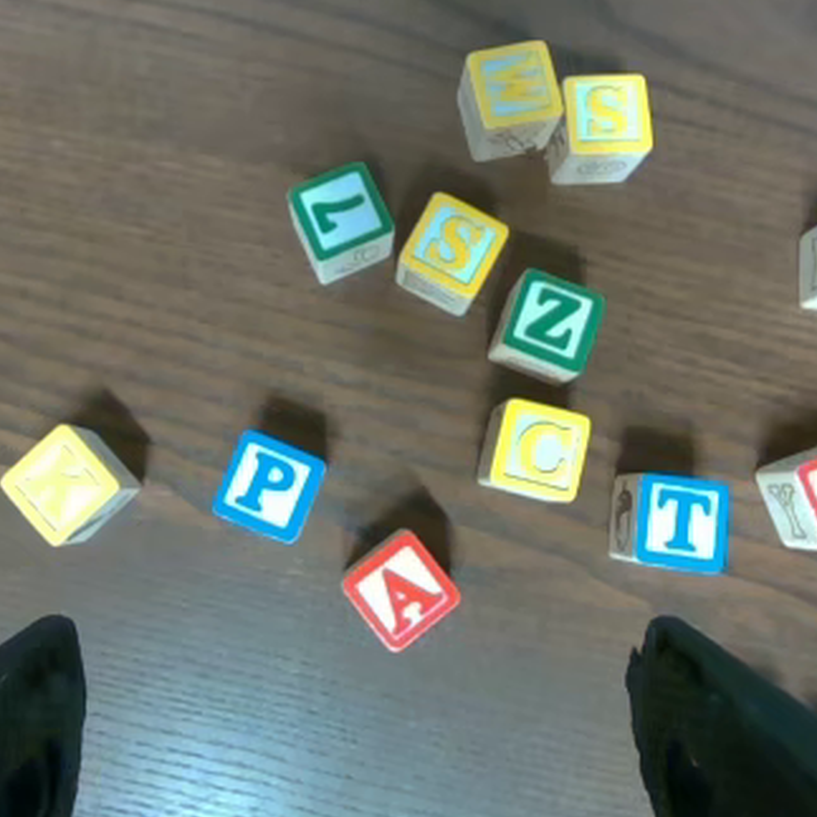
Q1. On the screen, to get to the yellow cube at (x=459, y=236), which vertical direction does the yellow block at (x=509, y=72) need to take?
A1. down

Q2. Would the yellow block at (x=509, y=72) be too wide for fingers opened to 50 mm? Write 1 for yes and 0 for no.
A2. 0

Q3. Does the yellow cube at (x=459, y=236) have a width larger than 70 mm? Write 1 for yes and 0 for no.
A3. 0

